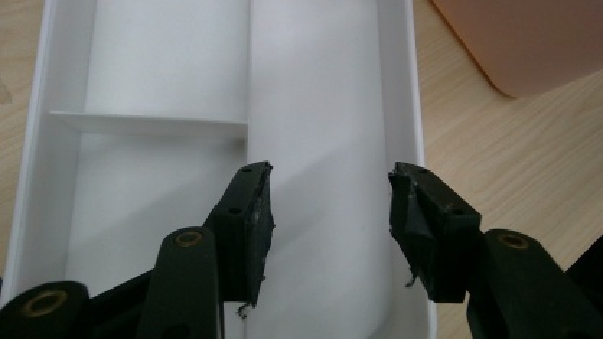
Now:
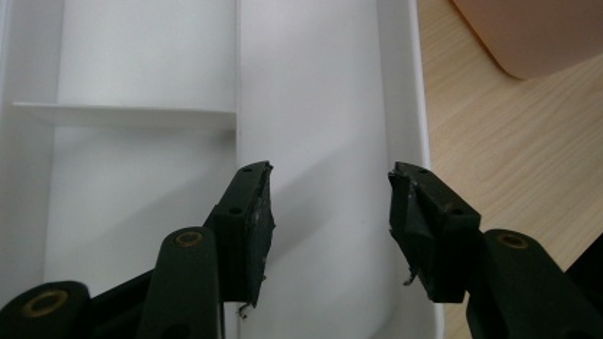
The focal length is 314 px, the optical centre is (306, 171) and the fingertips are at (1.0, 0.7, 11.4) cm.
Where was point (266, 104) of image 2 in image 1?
[273, 112]
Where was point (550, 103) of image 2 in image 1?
[541, 120]
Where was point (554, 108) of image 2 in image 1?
[545, 126]
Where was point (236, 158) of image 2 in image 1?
[244, 162]
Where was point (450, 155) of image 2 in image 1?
[446, 167]
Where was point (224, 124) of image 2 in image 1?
[235, 134]
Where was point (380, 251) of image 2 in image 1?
[378, 254]
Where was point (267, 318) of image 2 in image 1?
[267, 318]
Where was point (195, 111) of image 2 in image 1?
[209, 120]
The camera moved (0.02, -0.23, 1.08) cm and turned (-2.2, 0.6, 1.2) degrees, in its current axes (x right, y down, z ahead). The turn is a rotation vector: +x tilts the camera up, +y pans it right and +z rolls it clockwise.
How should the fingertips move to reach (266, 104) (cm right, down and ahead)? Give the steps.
Match in image 1: (273, 112)
Lens distortion: small
With the camera's turn undone = (273, 112) rotated by (2.2, -0.6, -1.2) degrees = (268, 100)
Disparity in y = 100 − 104 = -4 px, too small to triangulate
Depth ≈ 15.0 cm
Right of the camera = (x − centre x) × depth / focal length = (266 − 306) × 15.0 / 314 = -1.9 cm
Down from the camera = (y − centre y) × depth / focal length = (104 − 171) × 15.0 / 314 = -3.2 cm
Offset = (right, down, depth) − fingertips = (-1.9, -3.2, 15.0) − (1.0, 0.7, 11.4) = (-2.9, -3.9, 3.6) cm
Between the fingers? no
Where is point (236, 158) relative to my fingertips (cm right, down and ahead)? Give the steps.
Match in image 1: (244, 162)
Lens distortion: small
With the camera's turn undone = (244, 162) rotated by (2.2, -0.6, -1.2) degrees = (240, 151)
Disparity in y = 151 − 158 = -7 px, too small to triangulate
Depth ≈ 10.7 cm
Right of the camera = (x − centre x) × depth / focal length = (236 − 306) × 10.7 / 314 = -2.4 cm
Down from the camera = (y − centre y) × depth / focal length = (158 − 171) × 10.7 / 314 = -0.4 cm
Offset = (right, down, depth) − fingertips = (-2.4, -0.4, 10.7) − (1.0, 0.7, 11.4) = (-3.4, -1.1, -0.7) cm
Between the fingers? maybe
